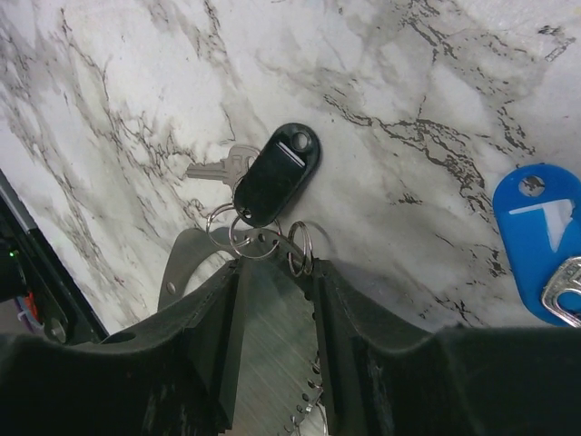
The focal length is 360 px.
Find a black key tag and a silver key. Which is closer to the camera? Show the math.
Black key tag: at (289, 156), depth ≈ 14.1 cm
Silver key: at (231, 168), depth ≈ 16.9 cm
Comparison: 14.1 < 16.9
Answer: black key tag
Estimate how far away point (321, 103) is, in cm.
13.2
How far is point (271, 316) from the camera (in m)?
0.171
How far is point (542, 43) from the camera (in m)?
0.091
